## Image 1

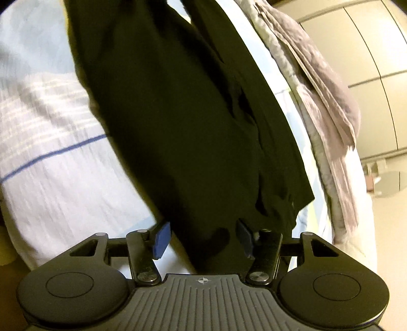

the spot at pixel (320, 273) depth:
0.051 m
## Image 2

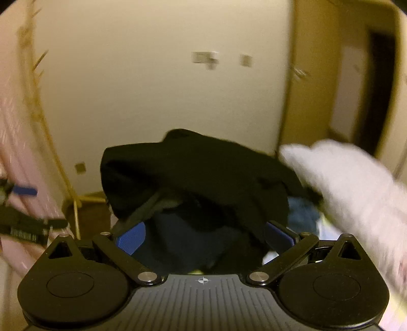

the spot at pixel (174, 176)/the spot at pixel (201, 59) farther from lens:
the spot at pixel (201, 59)
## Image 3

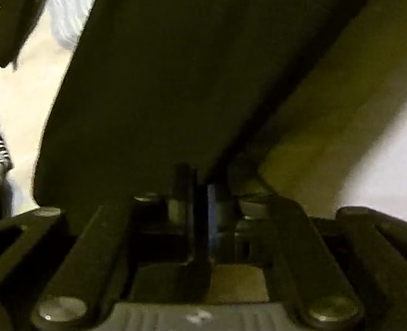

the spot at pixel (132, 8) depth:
0.251 m
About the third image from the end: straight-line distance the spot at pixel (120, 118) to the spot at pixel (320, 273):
0.147 m
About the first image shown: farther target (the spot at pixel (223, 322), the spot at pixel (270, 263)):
the spot at pixel (270, 263)
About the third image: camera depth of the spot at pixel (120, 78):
0.264 m
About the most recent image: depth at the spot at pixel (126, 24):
0.256 m
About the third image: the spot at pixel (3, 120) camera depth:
0.456 m
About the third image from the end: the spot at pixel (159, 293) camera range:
0.049 m
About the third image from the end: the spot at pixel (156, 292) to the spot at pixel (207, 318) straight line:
0.019 m
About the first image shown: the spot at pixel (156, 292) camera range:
0.049 m
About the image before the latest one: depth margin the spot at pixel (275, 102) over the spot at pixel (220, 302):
1.181 m
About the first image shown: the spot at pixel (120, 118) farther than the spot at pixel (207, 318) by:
0.085 m
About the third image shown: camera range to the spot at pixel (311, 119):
0.196 m
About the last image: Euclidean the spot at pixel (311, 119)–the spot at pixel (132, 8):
0.125 m
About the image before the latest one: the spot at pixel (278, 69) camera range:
1.099 m
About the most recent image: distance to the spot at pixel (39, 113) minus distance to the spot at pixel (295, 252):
0.304 m
